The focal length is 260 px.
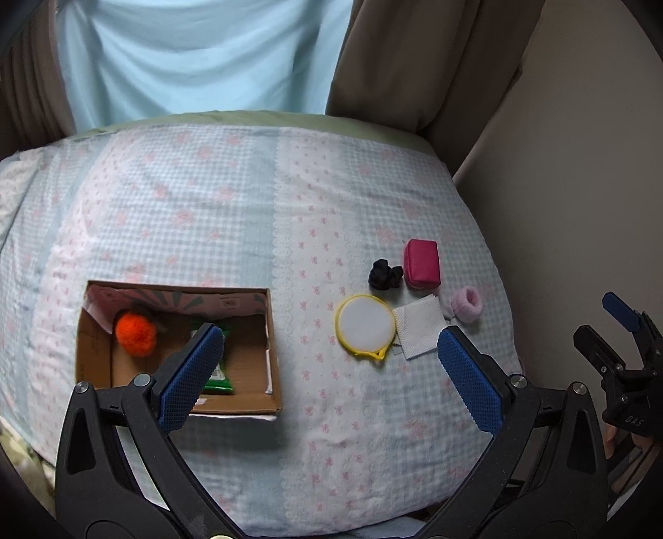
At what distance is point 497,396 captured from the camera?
0.059 meters

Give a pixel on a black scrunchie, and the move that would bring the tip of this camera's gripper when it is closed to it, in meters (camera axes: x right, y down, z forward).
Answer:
[384, 275], offset (0.095, 0.003, 0.323)

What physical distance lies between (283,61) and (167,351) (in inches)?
38.75

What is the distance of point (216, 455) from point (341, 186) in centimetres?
60.9

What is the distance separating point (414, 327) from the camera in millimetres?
451

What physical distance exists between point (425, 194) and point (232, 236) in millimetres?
501

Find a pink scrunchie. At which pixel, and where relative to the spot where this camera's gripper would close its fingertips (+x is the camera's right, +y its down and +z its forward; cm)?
(467,305), offset (27.0, 6.8, 31.9)

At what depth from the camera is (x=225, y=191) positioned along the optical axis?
0.529 meters

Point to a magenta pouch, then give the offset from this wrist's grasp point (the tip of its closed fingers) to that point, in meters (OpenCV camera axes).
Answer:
(421, 263), offset (0.177, -0.015, 0.354)

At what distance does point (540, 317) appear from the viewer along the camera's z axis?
536 millimetres

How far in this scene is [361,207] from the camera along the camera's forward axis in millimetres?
579

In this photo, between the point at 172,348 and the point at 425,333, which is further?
the point at 425,333

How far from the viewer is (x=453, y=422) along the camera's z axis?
359mm

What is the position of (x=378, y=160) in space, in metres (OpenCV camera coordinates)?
(0.132, -0.263, 0.680)

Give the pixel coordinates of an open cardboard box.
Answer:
[274, 340]

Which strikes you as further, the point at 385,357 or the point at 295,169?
the point at 295,169

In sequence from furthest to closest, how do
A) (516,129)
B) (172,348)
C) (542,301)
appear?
1. (516,129)
2. (542,301)
3. (172,348)

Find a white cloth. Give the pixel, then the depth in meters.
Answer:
(419, 328), 0.452 meters

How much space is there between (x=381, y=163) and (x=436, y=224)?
0.230 metres

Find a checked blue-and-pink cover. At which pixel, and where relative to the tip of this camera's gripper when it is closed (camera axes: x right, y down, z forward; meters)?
[207,207], offset (-0.266, -0.133, 0.367)

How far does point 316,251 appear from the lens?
50.2 cm

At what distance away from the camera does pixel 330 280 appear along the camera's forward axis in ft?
1.566

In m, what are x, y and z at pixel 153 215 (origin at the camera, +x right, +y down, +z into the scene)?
(-0.394, -0.084, 0.459)
